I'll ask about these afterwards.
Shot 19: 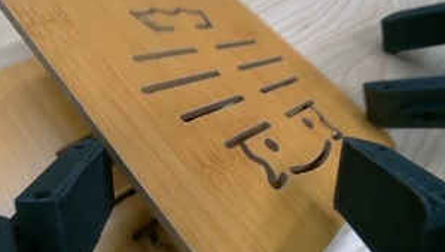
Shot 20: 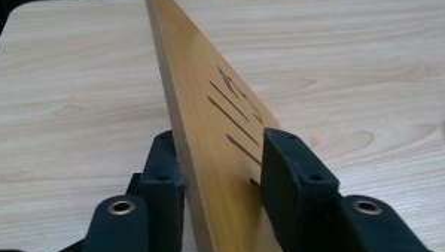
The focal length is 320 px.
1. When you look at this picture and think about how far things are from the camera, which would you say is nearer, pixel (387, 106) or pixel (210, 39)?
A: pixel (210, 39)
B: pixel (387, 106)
B
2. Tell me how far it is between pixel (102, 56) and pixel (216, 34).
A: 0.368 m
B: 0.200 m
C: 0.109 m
C
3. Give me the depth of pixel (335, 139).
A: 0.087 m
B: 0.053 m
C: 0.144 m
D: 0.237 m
D
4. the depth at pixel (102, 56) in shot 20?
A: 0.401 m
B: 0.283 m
B
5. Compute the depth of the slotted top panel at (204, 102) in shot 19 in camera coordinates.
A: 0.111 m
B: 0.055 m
A
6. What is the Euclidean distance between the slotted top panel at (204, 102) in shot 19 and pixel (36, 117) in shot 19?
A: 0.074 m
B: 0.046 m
A
